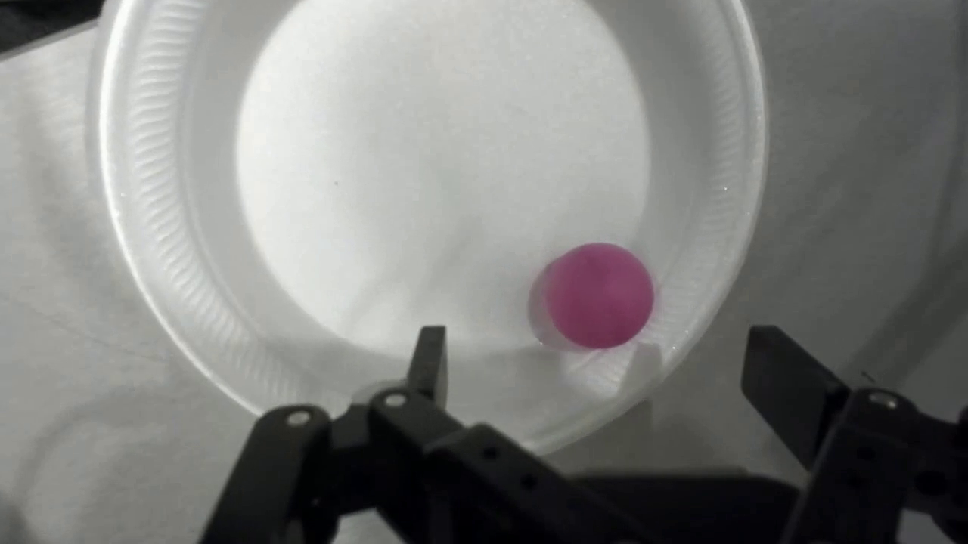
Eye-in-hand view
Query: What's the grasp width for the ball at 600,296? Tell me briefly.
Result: Roughly 4.2 cm.
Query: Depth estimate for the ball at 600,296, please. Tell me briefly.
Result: Maybe 20.7 cm.
